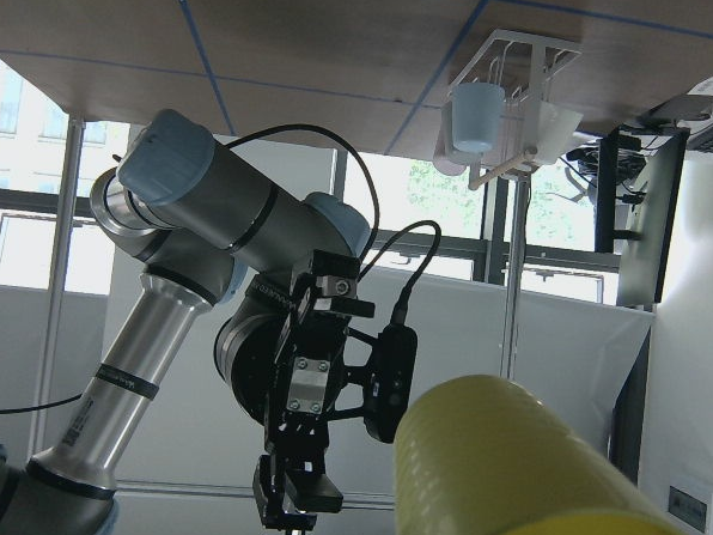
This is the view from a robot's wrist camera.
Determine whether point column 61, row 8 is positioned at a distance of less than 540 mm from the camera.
No.
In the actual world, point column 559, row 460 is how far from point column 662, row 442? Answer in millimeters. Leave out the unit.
3063
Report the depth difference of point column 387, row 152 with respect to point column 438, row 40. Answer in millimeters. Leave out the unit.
648
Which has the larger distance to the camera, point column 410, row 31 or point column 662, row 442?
point column 662, row 442
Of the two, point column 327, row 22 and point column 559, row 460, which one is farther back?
point column 327, row 22
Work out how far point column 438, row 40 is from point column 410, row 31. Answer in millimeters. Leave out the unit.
46
